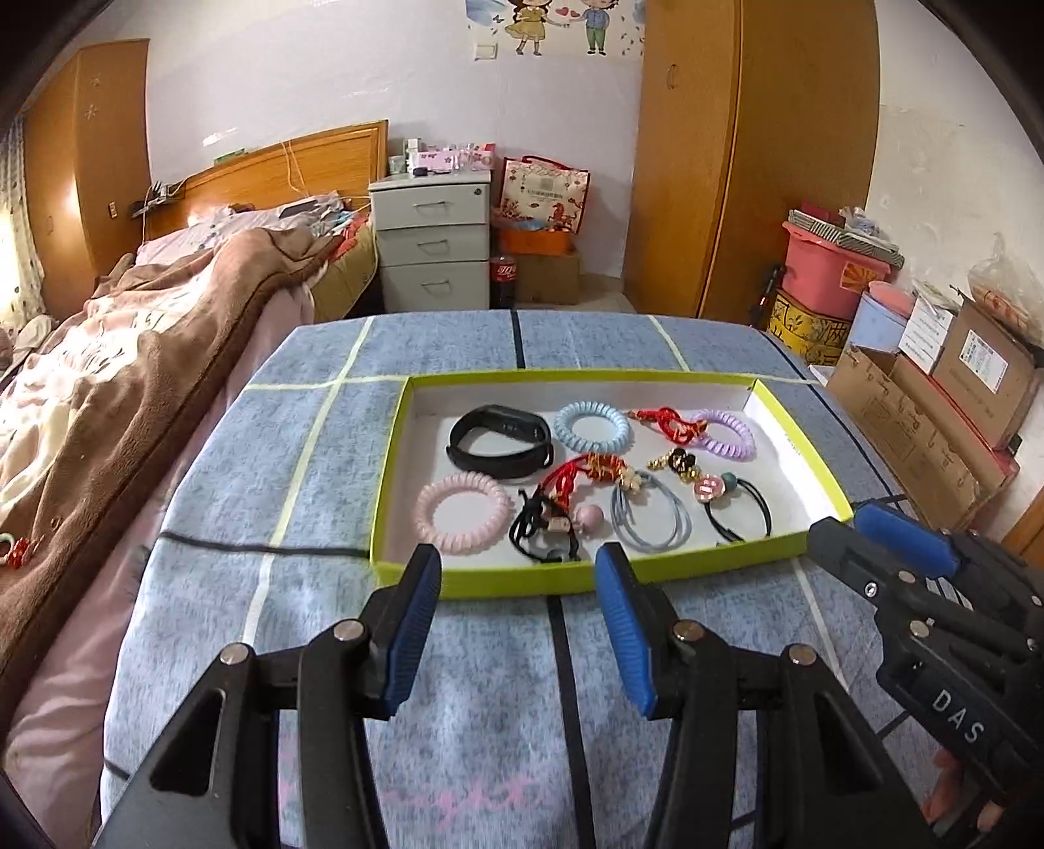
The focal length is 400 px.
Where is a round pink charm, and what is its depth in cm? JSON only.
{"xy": [708, 488], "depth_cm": 23.0}
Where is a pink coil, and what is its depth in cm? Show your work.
Pixel: (469, 482)
Endpoints: (413, 519), (511, 507)
Apparent size = sqrt((511 - 413)^2 + (519 - 507)^2) = 99 px
Actual size ≈ 5.4 cm
Depth = focal length * actual size / apparent size = 400 * 5.4 / 99 = 21.8 cm
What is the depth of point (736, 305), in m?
1.006
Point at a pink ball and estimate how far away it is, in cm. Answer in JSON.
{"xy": [588, 517], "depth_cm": 21.1}
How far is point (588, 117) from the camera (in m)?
1.240
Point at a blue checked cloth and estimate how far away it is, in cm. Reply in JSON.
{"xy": [473, 759], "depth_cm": 13.0}
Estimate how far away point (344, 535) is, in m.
0.208
